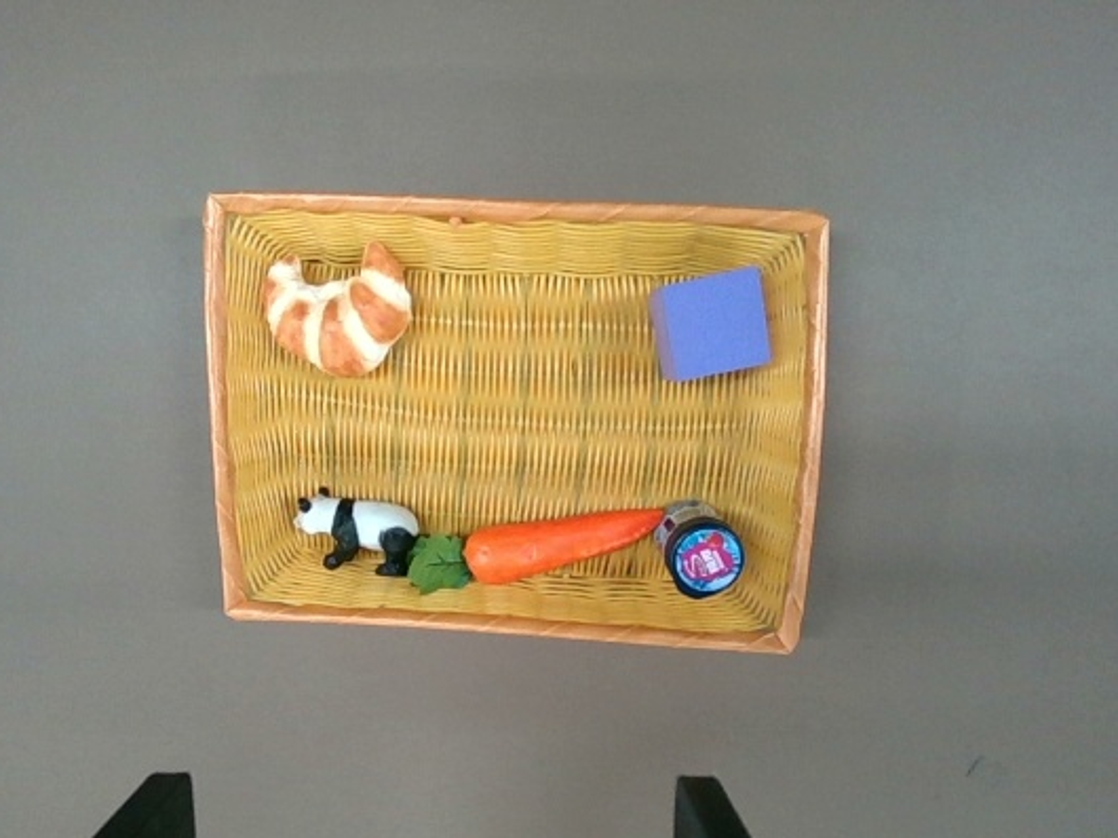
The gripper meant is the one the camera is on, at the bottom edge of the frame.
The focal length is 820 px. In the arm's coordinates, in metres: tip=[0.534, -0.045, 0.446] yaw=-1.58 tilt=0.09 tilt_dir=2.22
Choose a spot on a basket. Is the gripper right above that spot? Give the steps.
Basket: pixel (524, 402)
Spot straight below the gripper: (515, 513)
Error right in the image ≈ 0.007 m
Error up in the image ≈ 0.081 m
Image right, in the arm's axes = (cos(yaw), sin(yaw)) = (cos(-1.58), sin(-1.58)) = (-0.009, -1.000)
Image up, in the arm's axes = (-sin(yaw), cos(yaw)) = (1.000, -0.009)
Move = error right × image right + error up × image up = 0.007 × (-0.009, -1.000) + 0.081 × (1.000, -0.009) = (0.081, -0.008) m
Goal = tip + move = (0.534, -0.045) + (0.081, -0.008) = (0.615, -0.053) m
Distance to move = √(0.081² + (-0.008)²) = 0.081 m
Lined up (within 0.02 m)? 0.081 ≥ 0.02, so no
